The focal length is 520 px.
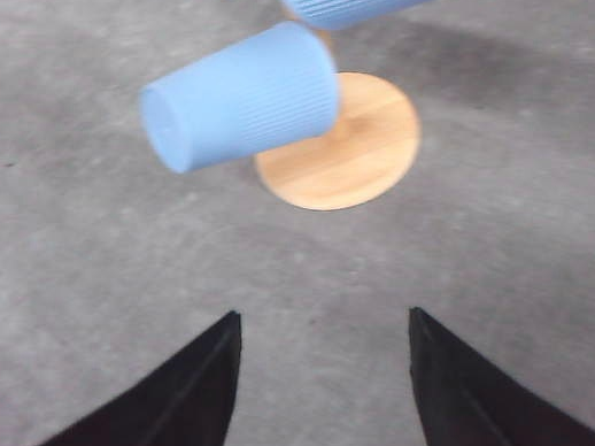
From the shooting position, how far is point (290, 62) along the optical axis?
0.32 m

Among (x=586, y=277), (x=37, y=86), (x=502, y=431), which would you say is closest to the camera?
(x=502, y=431)

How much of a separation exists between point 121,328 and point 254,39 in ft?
0.83

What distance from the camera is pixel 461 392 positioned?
87 millimetres

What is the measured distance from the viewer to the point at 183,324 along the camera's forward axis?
419 mm

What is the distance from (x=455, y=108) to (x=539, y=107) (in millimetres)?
70

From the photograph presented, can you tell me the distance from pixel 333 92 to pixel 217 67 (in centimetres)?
7.5

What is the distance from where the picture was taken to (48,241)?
0.49m

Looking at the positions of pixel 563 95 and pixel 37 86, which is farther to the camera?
pixel 37 86

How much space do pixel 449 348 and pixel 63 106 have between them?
22.98 inches

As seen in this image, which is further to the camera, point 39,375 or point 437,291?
point 39,375

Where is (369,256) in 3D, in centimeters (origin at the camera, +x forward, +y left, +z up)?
(40.9, -5.7, -2.7)

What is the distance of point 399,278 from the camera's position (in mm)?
394

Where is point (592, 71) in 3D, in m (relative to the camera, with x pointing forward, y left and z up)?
(0.444, -0.259, 0.133)

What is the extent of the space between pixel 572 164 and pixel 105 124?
452mm

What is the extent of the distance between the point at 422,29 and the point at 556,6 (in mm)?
129

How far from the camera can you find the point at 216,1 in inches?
24.39

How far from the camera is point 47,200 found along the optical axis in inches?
20.43

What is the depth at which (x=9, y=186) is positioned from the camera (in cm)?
54.1

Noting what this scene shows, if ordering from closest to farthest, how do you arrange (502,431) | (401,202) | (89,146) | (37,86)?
1. (502,431)
2. (401,202)
3. (89,146)
4. (37,86)

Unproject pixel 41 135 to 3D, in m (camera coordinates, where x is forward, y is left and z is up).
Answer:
(0.571, 0.273, 0.095)

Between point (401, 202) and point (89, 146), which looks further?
point (89, 146)

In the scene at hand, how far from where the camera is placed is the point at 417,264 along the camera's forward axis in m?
0.40
